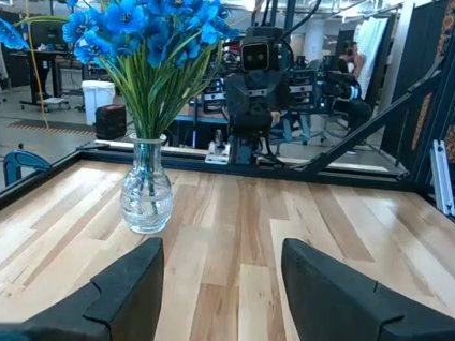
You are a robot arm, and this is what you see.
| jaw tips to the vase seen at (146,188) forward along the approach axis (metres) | 0.33 |
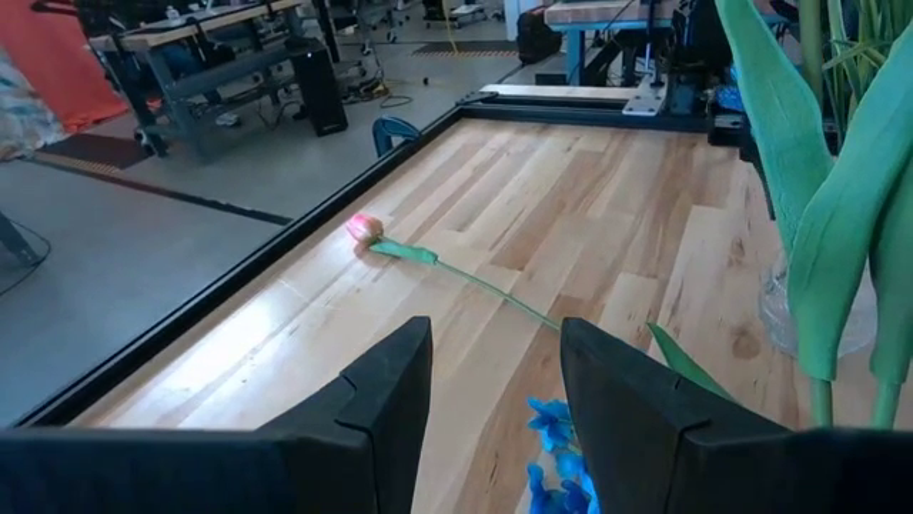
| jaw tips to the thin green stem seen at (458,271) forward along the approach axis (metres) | 0.35 |
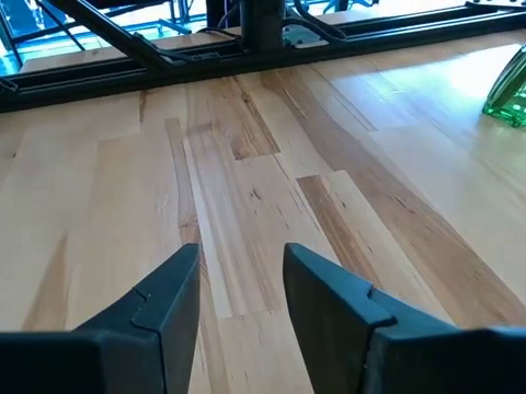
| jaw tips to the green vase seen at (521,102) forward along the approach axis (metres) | 0.24 |
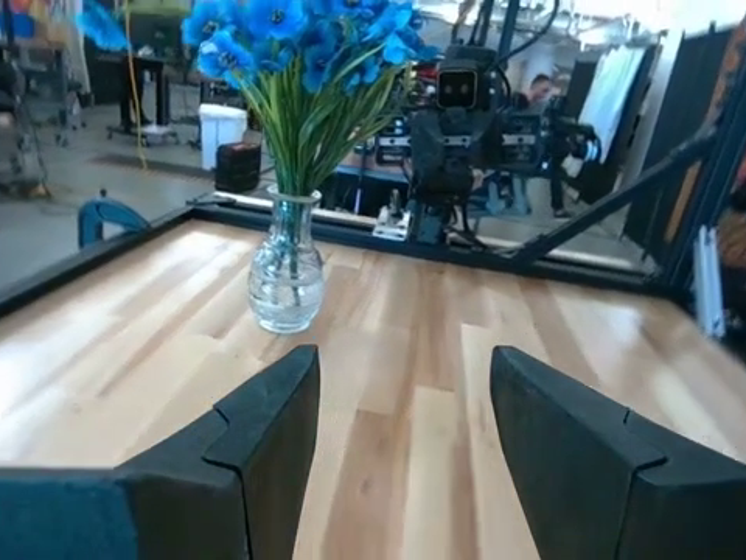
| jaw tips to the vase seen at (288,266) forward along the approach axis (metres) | 0.33 |
